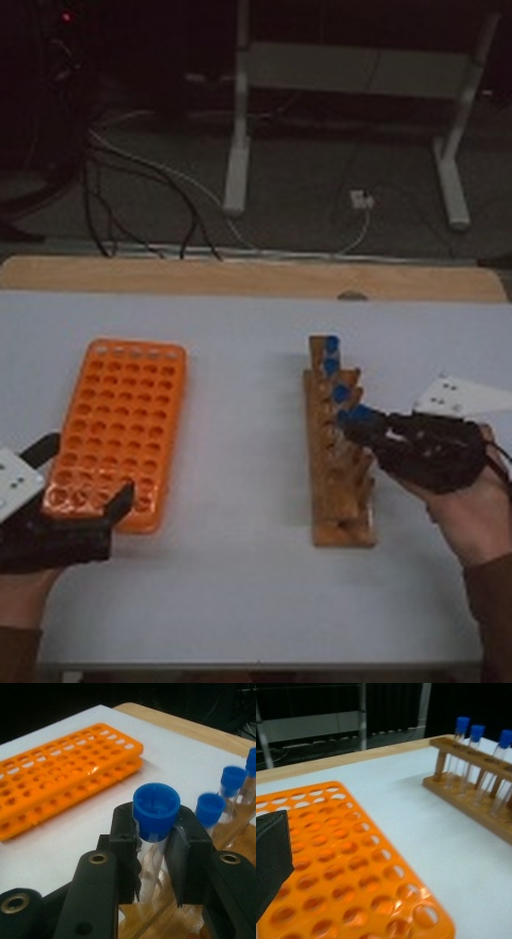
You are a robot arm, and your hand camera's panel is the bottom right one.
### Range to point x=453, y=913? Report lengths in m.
I'd estimate 0.223 meters.

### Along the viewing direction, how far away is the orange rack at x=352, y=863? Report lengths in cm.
Close to 20.7 centimeters.

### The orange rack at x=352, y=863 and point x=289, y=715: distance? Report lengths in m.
My estimate is 1.961 meters.

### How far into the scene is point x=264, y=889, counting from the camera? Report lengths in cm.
Somewhere near 7.1 centimeters.

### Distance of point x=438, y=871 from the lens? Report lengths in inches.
Roughly 10.4 inches from the viewpoint.

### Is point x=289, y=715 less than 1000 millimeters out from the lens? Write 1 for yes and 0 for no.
0

